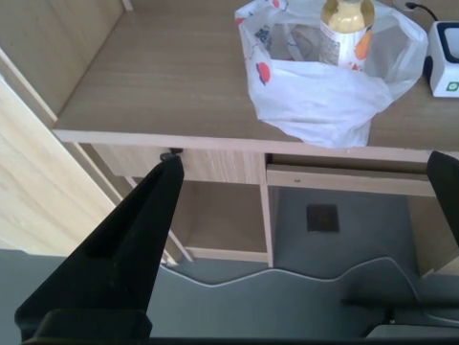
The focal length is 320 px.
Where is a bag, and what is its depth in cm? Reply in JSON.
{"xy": [319, 100], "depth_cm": 40.6}
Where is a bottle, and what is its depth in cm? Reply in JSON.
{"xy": [347, 14], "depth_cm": 39.1}
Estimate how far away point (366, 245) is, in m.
1.12
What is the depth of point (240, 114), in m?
0.48
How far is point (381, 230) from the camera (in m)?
1.15
